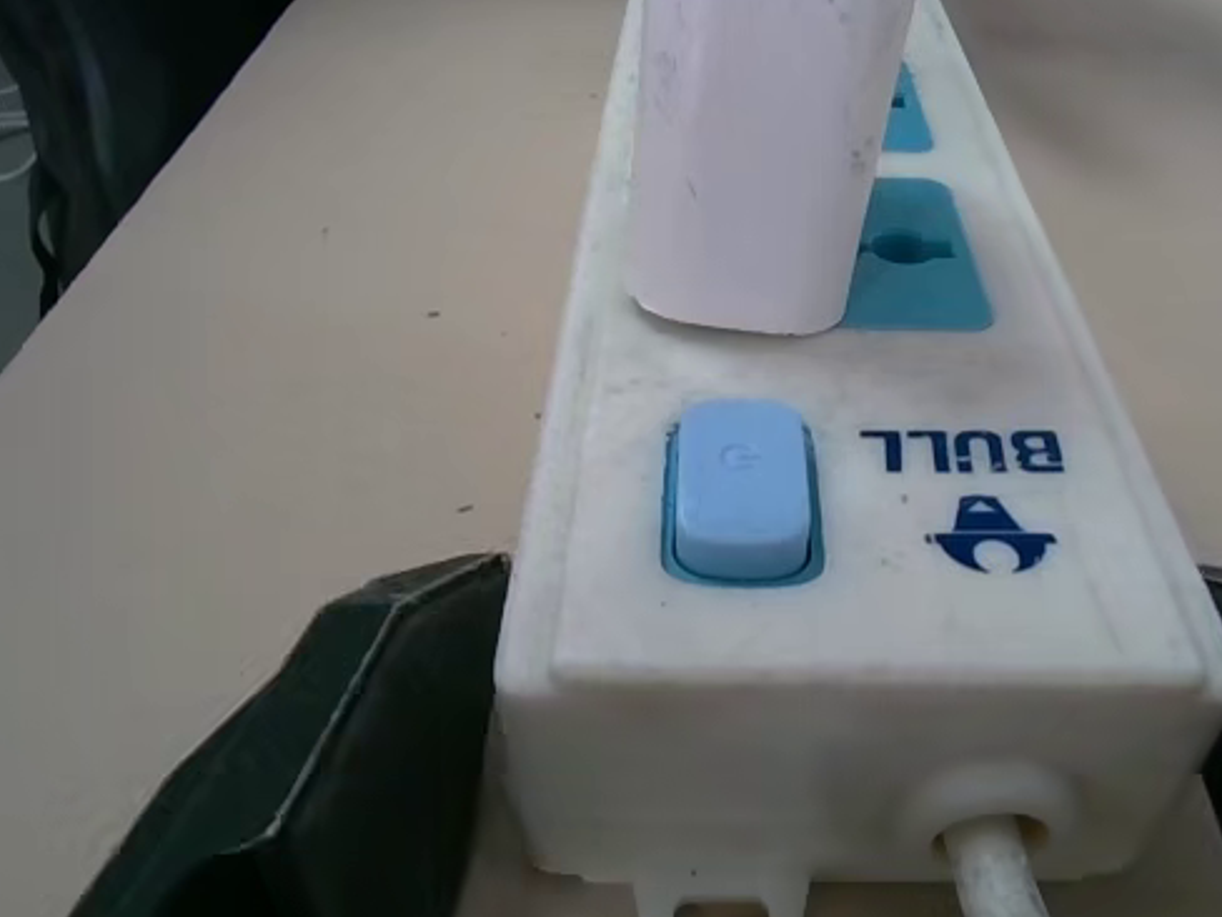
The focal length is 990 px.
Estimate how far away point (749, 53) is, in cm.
8.1
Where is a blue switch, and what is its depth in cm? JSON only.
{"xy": [742, 454], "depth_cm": 8.2}
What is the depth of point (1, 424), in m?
0.131
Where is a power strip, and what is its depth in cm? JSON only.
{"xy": [992, 637], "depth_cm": 7.5}
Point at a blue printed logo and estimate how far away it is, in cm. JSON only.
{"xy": [987, 519], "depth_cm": 8.2}
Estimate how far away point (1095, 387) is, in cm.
9.6
